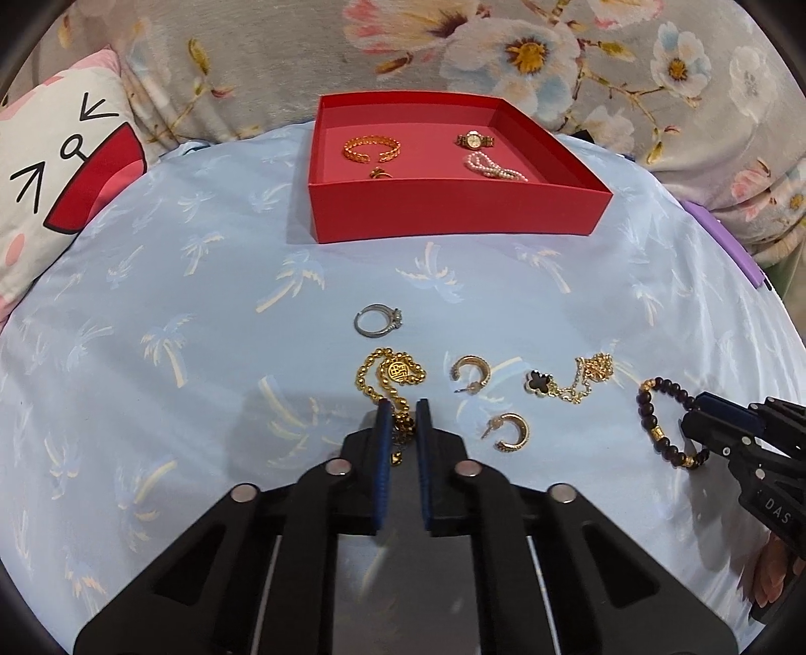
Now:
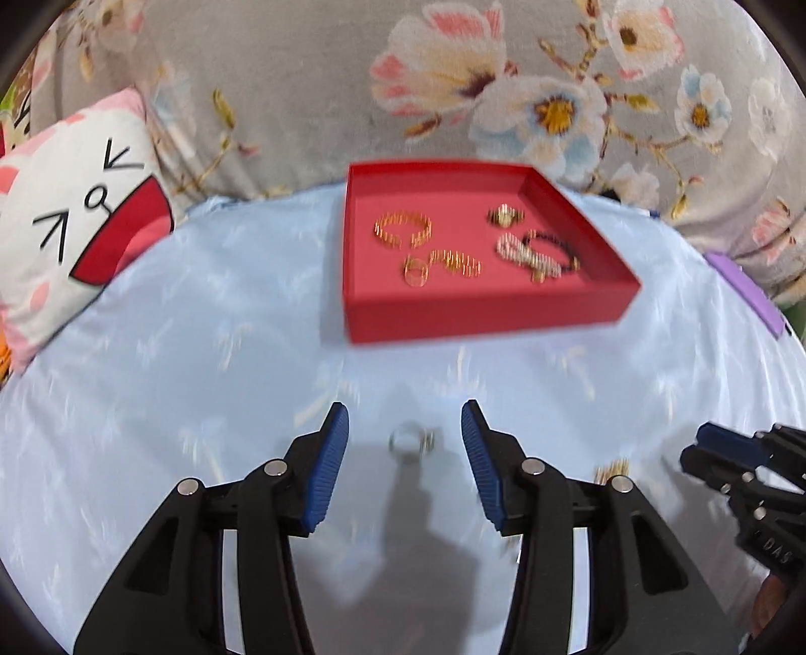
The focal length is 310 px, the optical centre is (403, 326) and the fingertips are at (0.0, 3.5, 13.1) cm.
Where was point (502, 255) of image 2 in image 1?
[471, 167]
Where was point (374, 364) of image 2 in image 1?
[339, 254]
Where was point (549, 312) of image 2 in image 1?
[519, 215]
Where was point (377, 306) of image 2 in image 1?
[341, 192]
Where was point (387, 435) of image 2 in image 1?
[351, 316]
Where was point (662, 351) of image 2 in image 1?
[638, 266]
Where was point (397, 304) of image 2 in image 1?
[362, 189]
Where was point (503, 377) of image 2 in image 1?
[472, 268]
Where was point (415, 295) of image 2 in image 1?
[380, 181]
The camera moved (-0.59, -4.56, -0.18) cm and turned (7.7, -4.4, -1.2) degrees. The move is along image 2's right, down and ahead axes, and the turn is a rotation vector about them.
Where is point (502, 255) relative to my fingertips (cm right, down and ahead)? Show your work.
Same point in image 1: (471, 167)
Lens distortion: too large to triangulate
Estimated depth ≈ 29.0 cm
Right of the camera ≈ 9.8 cm
Down from the camera ≈ -7.0 cm
From the fingertips = (right, down, depth) - fingertips = (9.8, -7.0, 29.0) - (0.0, 3.5, 13.1) = (9.8, -10.5, 15.9) cm
Would closing now pinch that exact spot? no
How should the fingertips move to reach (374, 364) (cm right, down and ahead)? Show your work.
Same point in image 1: (339, 254)
Lens distortion: small
Corrected for the turn = (339, 254) rotated by (-7.7, 4.4, 1.2) degrees = (366, 296)
Disparity in y = 296 - 364 = -68 px
Pixels from centre = 296 - 326 = -30 px
Depth = (focal length * move down - pixels from centre * move ahead) / disparity = (310 * (-4.56) - (-30) * (-0.18)) / (-68) = (-1413.6 - 5.4) / (-68) = -1419 / (-68) = 20.9 cm
Right of the camera = (x - centre x) * depth / focal length = (374 - 403) * 20.9 / 310 = -2.0 cm
Down from the camera = (y - centre y) * depth / focal length = (364 - 326) * 20.9 / 310 = 2.6 cm
From the fingertips = (right, down, depth) - fingertips = (-2.0, 2.6, 20.9) - (0.0, 3.5, 13.1) = (-2.0, -0.9, 7.8) cm
Would closing now pinch that exact spot? no
